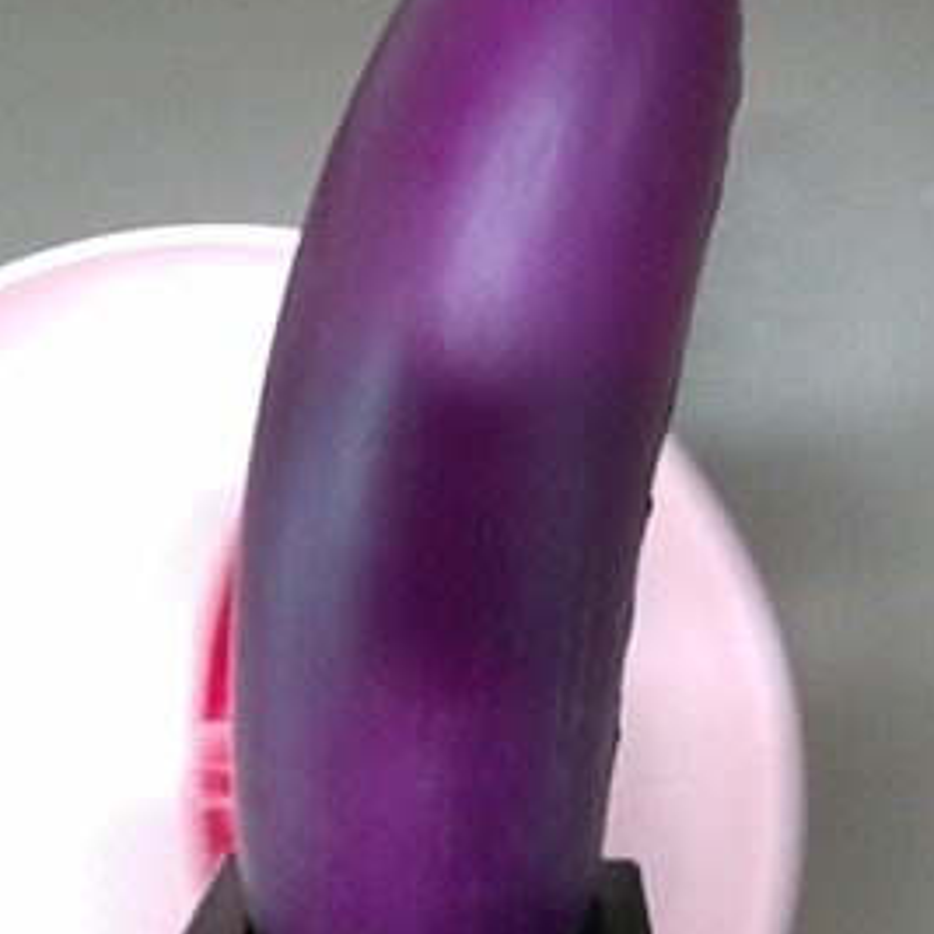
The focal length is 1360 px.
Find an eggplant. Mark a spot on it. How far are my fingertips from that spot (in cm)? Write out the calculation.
Where the fingertips would meet: at (426, 933), depth ≈ 16.4 cm
Eggplant: at (480, 334), depth ≈ 9.9 cm
Ahead = object depth - fingertip depth = 9.9 - 16.4 = -6.5 cm
Right of the fingertips ≈ 0.8 cm
Down from the fingertips ≈ -6.9 cm
Straight-line distance = sqrt(ahead^2 + right^2 + down^2) = sqrt((-6.5)^2 + 0.8^2 + (-6.9)^2) = 9.5 cm
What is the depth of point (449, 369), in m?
0.099
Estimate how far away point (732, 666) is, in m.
0.245
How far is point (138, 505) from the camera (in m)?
0.259
